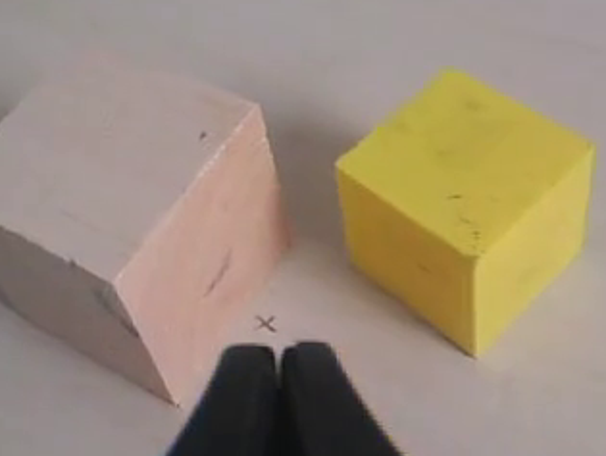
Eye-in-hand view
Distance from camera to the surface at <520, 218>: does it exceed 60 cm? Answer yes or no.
no

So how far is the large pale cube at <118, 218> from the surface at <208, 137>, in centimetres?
around 4.0 cm

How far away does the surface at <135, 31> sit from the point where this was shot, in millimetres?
around 460 mm

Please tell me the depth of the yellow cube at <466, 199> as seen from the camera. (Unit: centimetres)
around 30.4 cm

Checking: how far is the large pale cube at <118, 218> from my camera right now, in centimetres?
around 29.1 cm

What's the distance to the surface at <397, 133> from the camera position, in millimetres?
around 323 mm

